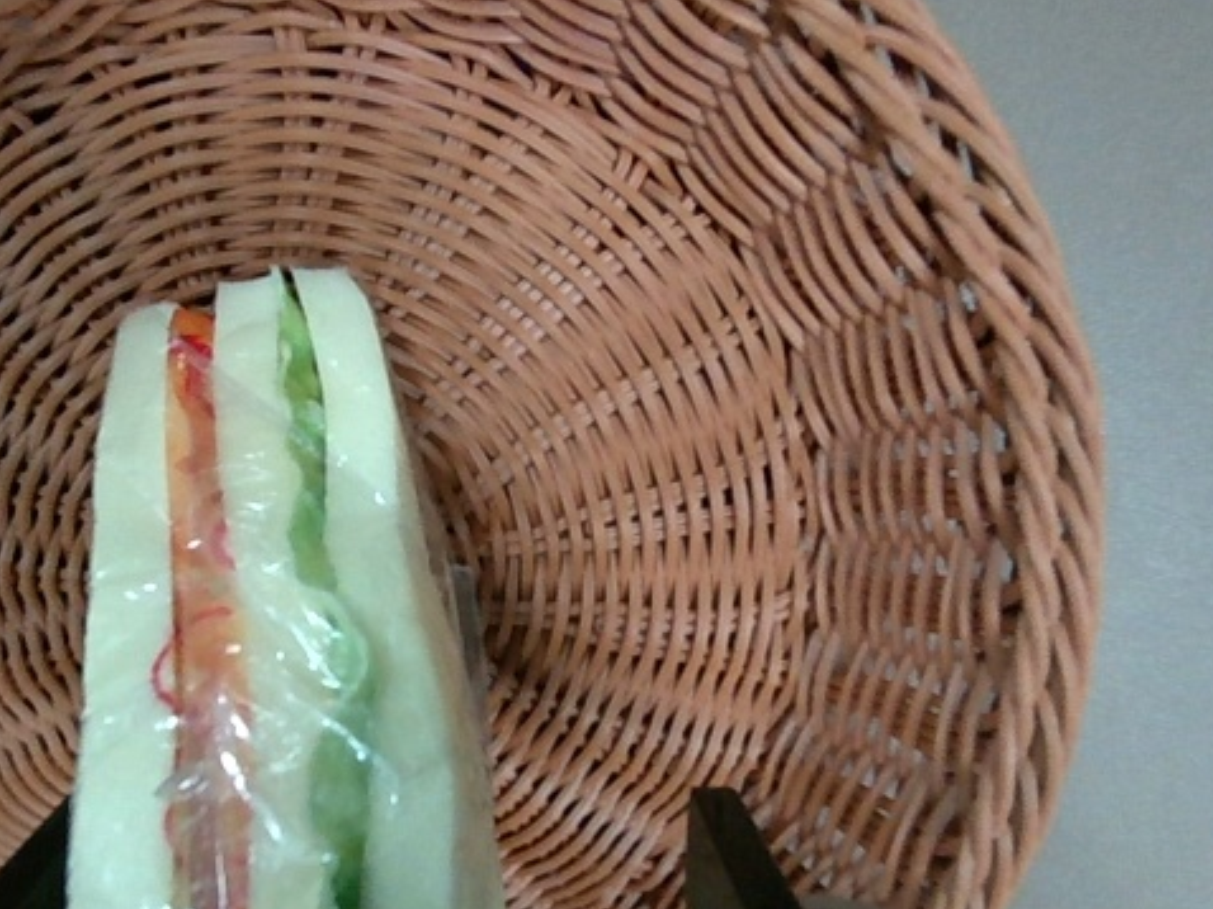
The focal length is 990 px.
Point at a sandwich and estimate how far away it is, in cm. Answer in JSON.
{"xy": [379, 902], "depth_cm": 11.6}
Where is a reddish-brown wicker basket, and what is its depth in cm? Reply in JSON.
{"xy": [777, 369], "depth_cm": 19.9}
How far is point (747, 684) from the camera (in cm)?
21.1
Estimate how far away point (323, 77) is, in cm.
19.1
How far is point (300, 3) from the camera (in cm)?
18.9
